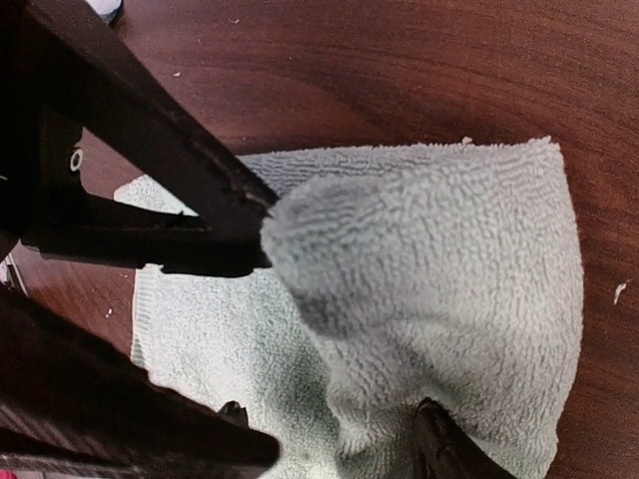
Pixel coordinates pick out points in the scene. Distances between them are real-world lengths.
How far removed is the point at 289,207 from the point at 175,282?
9.6cm

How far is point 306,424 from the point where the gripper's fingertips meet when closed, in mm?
12

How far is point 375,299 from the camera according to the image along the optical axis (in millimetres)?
71

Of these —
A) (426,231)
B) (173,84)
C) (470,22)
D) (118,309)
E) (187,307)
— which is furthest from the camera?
(118,309)

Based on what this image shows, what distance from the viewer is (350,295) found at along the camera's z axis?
0.07m

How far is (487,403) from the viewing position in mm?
70

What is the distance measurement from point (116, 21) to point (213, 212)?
306mm

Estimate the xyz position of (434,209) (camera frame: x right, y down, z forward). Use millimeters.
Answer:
(22, -6, 66)

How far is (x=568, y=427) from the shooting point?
0.08 metres

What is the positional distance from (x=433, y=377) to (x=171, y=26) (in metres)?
0.24

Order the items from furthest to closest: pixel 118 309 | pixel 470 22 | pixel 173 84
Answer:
pixel 118 309, pixel 173 84, pixel 470 22

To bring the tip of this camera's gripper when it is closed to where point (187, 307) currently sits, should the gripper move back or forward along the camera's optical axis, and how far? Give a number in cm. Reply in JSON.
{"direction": "forward", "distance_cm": 3.7}

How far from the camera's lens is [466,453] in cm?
6.0

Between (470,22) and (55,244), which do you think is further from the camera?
(470,22)

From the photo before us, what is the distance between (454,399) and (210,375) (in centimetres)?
9.0

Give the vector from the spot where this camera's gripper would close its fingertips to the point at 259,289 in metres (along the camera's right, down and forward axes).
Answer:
(-0.023, -0.037, 0.018)

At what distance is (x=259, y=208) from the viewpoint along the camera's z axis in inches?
2.48

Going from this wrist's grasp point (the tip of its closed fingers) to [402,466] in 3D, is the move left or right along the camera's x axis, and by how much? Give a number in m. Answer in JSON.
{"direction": "right", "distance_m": 0.021}

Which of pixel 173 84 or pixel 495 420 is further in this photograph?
pixel 173 84

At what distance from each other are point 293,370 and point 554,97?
119 mm

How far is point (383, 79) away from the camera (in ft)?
0.36

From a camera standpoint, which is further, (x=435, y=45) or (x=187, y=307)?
(x=187, y=307)

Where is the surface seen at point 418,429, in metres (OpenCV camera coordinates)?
(0.026, 0.053, 0.080)

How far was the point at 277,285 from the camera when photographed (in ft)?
0.35

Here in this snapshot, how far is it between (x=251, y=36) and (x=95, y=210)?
113mm

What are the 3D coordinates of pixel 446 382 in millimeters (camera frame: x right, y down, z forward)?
(30, 36, 75)

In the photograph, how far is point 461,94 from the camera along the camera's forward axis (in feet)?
0.32
